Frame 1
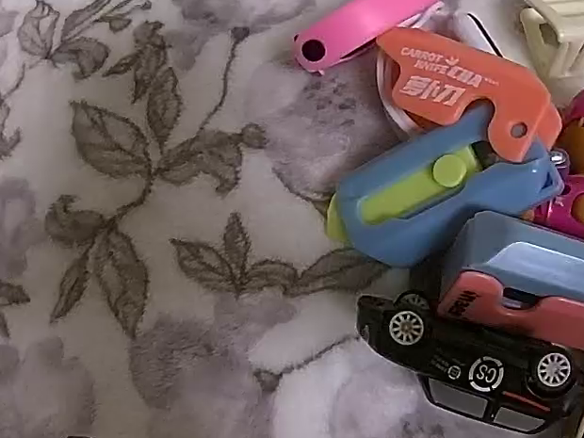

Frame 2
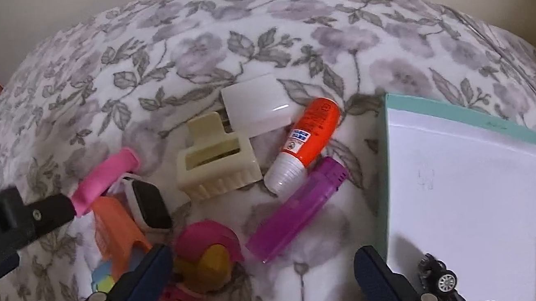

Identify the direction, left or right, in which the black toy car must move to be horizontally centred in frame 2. Left
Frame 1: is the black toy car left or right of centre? Right
